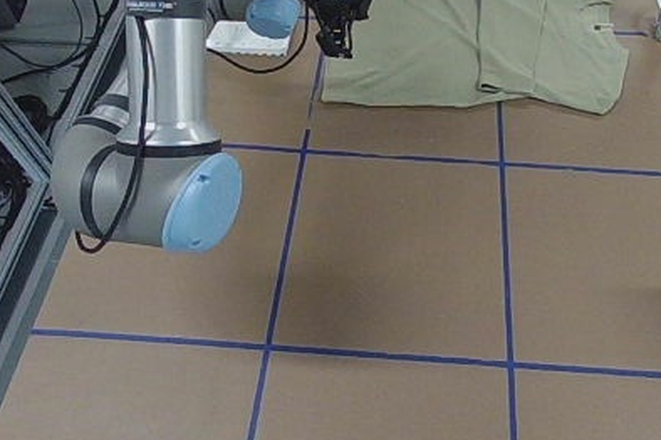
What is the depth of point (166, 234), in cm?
68.1
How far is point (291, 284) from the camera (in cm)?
108.6
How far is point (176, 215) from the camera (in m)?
0.668
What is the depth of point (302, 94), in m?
1.339
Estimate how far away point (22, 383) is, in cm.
98.7
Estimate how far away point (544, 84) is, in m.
1.332
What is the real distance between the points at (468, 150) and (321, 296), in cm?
42.5
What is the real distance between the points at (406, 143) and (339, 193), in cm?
18.0
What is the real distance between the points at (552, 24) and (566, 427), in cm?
91.0
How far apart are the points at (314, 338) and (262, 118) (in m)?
0.493
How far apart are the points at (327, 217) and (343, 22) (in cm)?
36.2
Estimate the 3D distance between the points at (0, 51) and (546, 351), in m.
2.404
